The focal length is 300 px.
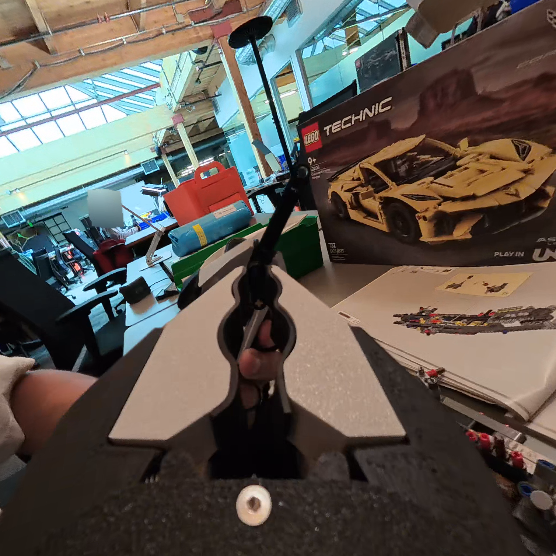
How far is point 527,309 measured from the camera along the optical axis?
0.967 ft

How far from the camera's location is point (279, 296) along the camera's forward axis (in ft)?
0.367

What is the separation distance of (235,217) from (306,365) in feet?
4.246

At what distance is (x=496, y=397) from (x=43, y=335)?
53.85 inches

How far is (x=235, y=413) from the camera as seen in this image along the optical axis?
75 mm

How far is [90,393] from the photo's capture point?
2.69 inches

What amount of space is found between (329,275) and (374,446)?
52.4 cm

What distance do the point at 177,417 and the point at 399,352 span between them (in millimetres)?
299

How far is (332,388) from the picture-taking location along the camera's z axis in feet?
0.242

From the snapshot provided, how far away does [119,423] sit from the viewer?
62mm

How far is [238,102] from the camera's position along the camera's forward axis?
5.145 m

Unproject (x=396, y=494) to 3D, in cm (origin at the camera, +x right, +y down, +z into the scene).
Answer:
(2.2, 4.0, 5.3)

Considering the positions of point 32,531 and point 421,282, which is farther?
point 421,282

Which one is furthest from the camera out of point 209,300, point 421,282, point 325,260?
point 325,260

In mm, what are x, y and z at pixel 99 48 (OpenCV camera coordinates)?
(-2460, -3112, 4187)

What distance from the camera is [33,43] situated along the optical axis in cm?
379.5

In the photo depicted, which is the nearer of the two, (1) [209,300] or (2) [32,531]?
(2) [32,531]

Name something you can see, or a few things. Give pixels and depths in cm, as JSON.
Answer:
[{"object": "instruction booklet", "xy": [479, 334], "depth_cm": 29.7}]
